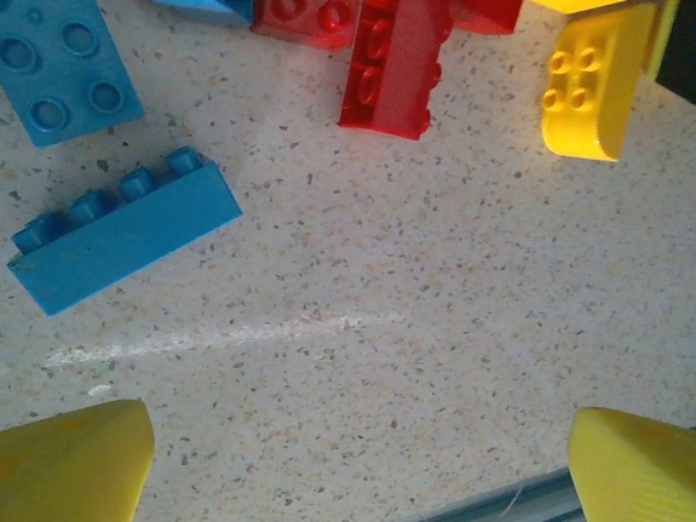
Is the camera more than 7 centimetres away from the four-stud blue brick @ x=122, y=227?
Yes

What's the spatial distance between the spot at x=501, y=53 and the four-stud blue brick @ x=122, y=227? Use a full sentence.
The direct distance between the spot at x=501, y=53 and the four-stud blue brick @ x=122, y=227 works out to 16.8 centimetres.

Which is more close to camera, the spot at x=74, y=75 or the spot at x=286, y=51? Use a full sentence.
Of the spot at x=286, y=51 and the spot at x=74, y=75, the one nearer the lens is the spot at x=74, y=75.

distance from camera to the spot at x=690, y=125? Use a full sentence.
The range from the camera to the spot at x=690, y=125 is 26.1 centimetres.

